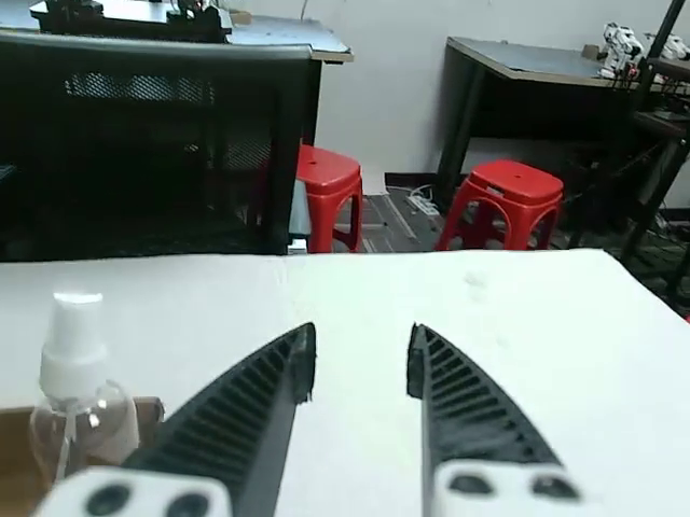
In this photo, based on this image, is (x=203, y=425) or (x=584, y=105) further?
(x=584, y=105)

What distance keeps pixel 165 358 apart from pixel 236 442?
1.134 ft

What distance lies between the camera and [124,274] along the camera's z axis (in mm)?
482

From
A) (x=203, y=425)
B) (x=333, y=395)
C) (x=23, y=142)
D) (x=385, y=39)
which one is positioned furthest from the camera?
(x=385, y=39)

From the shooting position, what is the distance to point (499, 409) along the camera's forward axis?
3.74 inches

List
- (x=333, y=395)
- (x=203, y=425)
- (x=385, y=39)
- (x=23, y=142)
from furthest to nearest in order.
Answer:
(x=385, y=39) → (x=23, y=142) → (x=333, y=395) → (x=203, y=425)

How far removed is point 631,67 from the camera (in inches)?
71.59

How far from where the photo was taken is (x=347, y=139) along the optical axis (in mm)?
2181

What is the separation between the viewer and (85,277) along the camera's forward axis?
0.469 meters

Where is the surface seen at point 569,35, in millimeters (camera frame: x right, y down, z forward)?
(944, -987, 2146)

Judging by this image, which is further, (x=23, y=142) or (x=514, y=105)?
(x=514, y=105)

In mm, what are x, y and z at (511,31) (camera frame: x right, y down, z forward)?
(666, -969, 2079)

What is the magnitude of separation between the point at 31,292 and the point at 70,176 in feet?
0.720

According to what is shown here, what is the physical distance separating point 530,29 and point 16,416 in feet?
7.619

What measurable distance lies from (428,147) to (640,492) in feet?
6.652

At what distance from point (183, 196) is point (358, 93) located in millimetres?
1570

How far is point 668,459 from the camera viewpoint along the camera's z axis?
0.401 m

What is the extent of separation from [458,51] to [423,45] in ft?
0.496

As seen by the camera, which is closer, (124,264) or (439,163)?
(124,264)

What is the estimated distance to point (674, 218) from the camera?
7.782 ft

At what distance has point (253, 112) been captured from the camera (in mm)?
600

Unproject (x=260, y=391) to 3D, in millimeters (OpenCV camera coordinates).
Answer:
(-20, 28, 105)

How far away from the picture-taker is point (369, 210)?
6.828ft
